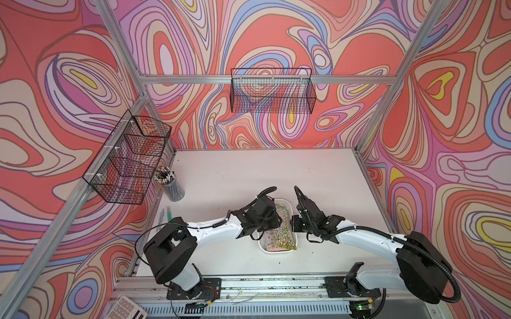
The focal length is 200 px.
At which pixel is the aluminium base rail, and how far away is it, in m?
(300, 295), 0.736 m
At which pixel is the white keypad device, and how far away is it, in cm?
(125, 308), 69.3 cm
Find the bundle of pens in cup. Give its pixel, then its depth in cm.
(164, 175), 90.4 cm
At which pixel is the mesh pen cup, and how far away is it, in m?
(176, 192), 0.963 m
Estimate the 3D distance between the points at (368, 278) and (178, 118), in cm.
111.3
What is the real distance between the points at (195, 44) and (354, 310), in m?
1.219
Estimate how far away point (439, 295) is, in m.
0.409
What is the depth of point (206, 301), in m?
0.713
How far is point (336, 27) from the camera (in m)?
0.785
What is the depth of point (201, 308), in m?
0.728
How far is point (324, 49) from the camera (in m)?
0.848
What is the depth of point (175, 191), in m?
0.949
